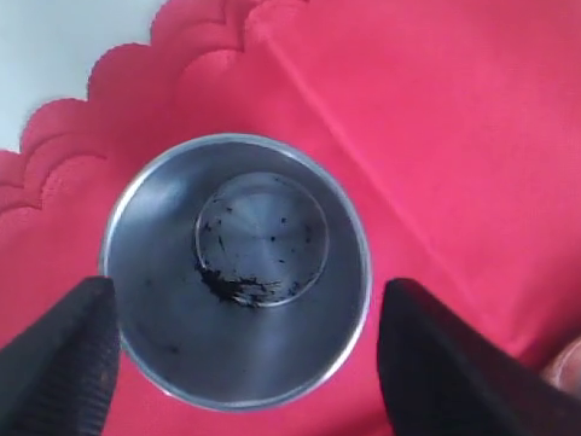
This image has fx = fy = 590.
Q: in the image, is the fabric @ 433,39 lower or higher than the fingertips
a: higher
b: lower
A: a
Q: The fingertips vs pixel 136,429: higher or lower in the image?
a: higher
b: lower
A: a
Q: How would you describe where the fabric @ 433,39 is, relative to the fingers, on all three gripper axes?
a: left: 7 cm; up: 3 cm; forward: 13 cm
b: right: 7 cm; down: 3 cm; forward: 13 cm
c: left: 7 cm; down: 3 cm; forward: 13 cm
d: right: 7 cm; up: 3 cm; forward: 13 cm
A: d
